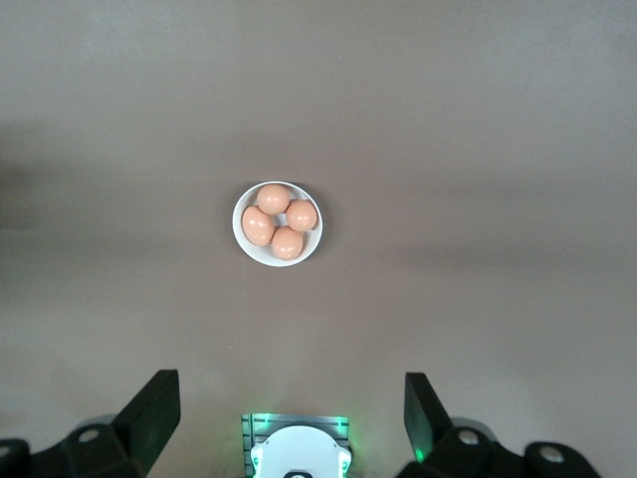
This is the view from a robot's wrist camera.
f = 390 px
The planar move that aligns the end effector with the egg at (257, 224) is 3 inches to the left and 2 inches up.
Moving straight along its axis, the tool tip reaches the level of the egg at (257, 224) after 14 inches.
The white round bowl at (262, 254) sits 15 inches from the gripper's fingertips.
